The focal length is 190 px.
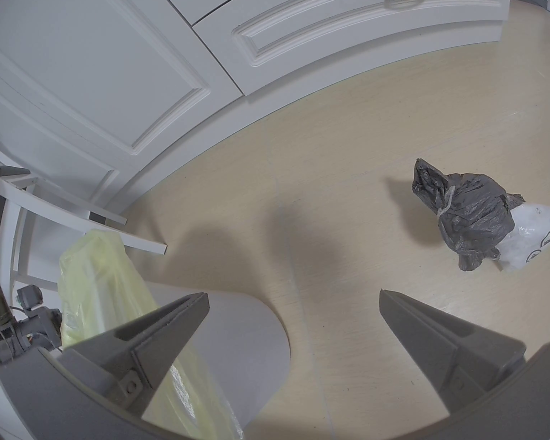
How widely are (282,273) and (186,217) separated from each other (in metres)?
0.294

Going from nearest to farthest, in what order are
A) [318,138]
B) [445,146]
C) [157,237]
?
[445,146]
[318,138]
[157,237]

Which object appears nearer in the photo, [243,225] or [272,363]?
[272,363]

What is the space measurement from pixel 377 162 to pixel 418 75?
0.863 ft

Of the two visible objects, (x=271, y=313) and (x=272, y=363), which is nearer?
(x=272, y=363)

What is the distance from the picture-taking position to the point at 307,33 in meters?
0.242

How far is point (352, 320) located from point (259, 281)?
0.157 metres

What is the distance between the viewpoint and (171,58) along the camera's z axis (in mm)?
248

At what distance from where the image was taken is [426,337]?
0.170 feet

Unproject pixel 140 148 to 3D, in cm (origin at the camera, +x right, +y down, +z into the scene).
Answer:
(-37.6, -18.6, 42.7)

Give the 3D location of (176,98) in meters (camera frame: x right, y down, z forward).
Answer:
(-0.221, -0.257, 0.330)

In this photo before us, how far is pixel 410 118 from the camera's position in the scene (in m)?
0.255

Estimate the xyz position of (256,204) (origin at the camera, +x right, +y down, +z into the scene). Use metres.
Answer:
(-0.036, -0.030, 0.359)

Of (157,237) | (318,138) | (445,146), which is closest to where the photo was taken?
(445,146)

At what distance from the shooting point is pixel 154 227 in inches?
20.19

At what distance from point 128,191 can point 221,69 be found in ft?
1.849

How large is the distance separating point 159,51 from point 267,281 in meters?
0.459

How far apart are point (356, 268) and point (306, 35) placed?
1.366ft

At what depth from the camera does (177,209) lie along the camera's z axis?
0.480 m

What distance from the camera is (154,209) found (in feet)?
1.795

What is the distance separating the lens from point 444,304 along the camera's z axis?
0.559 ft

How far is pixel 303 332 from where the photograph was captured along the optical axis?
252mm
